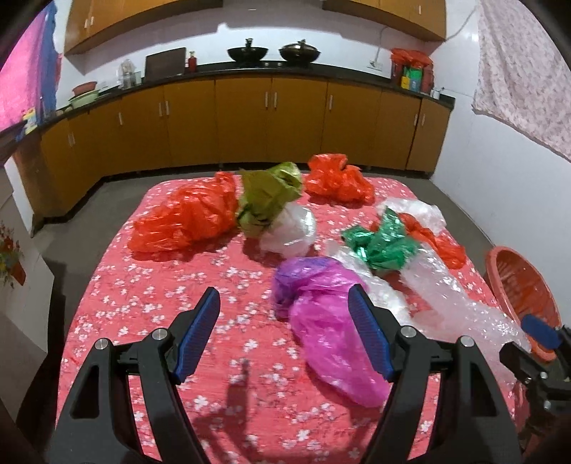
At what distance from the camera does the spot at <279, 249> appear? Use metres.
approx. 0.226 m
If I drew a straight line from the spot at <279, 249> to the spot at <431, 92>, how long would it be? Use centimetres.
approx. 219.0 cm
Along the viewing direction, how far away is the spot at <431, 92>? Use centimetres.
approx. 137.4 cm
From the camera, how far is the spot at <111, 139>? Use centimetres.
approx. 124.1 cm
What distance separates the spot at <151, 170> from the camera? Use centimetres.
approx. 156.3 cm
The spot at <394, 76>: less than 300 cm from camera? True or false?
true
